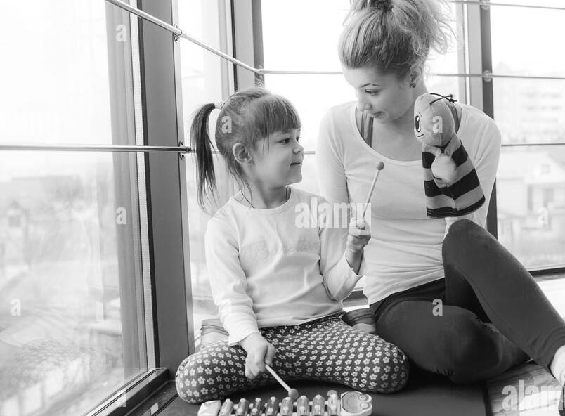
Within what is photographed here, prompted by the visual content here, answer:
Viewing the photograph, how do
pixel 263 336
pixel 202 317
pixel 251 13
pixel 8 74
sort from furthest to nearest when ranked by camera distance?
1. pixel 251 13
2. pixel 202 317
3. pixel 263 336
4. pixel 8 74

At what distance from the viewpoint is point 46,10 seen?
136cm

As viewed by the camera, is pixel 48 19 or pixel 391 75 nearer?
pixel 48 19

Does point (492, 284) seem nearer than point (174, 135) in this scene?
Yes

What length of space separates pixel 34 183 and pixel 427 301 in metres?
0.88

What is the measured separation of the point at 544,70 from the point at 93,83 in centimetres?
232

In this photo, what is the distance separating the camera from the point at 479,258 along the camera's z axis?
1.44m

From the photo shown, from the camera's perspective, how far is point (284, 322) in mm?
1658

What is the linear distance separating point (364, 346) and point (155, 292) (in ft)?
1.66

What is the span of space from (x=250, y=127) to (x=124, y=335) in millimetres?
531

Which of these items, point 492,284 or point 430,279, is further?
point 430,279

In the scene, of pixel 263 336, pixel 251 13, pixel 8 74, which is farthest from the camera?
pixel 251 13

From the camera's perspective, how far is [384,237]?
1.81m

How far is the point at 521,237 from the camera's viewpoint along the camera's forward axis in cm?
318

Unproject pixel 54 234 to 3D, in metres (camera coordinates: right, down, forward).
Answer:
(-0.40, 0.05, 1.35)

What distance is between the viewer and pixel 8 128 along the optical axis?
122 centimetres

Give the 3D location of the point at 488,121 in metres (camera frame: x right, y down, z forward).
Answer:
(0.49, -0.20, 1.76)

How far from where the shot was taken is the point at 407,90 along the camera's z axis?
5.65 ft

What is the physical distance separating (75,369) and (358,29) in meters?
0.91

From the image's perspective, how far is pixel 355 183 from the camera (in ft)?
5.90

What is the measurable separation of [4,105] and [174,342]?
76 centimetres

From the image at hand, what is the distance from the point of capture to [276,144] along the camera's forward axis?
166 cm

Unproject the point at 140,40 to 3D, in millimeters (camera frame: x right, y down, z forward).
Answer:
(-317, -376, 1747)
